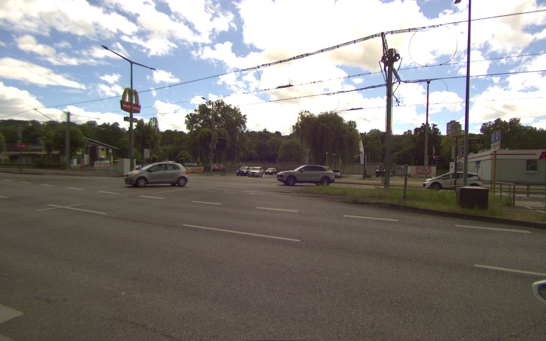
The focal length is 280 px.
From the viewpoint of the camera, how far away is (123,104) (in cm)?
5203

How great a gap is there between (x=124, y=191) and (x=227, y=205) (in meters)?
6.72

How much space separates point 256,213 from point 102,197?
6.94 m

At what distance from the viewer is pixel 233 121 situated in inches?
2510

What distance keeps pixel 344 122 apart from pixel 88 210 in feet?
212

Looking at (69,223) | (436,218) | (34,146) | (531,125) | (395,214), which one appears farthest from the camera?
(34,146)

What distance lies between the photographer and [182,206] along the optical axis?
950cm

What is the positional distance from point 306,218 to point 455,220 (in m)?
4.12

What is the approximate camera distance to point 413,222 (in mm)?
7518

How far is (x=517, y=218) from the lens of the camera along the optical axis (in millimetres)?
7544

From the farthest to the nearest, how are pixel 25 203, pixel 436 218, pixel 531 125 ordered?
pixel 531 125 → pixel 25 203 → pixel 436 218

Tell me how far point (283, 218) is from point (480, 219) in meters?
5.61

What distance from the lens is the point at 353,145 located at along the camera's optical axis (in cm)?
5978

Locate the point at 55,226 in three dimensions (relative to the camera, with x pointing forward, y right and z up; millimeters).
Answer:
(6335, -4973, -1169)

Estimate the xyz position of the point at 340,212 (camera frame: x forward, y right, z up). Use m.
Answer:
(8.92, 2.09, -1.22)

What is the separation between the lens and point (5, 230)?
19.2 ft

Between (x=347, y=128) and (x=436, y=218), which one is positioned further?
(x=347, y=128)

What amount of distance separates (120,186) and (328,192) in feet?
37.9

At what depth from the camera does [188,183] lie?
18720 mm

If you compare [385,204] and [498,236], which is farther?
[385,204]

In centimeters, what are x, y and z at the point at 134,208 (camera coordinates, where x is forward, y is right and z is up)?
(889, -446, -110)

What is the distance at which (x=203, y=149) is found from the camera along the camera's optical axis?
179 ft

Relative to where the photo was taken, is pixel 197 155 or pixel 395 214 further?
pixel 197 155
